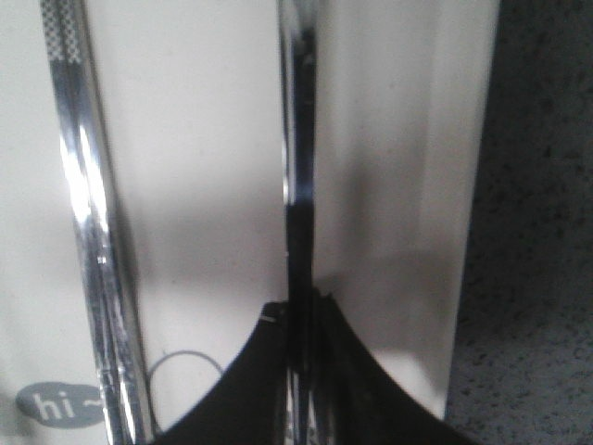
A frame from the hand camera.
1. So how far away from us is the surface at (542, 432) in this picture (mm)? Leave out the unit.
142
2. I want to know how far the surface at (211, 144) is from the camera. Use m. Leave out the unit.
0.115
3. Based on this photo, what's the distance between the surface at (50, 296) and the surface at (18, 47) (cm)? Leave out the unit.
6.7
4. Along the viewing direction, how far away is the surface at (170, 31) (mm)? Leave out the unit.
107
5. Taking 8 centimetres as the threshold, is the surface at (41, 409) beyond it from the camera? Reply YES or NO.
YES
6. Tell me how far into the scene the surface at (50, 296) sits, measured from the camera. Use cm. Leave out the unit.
13.2
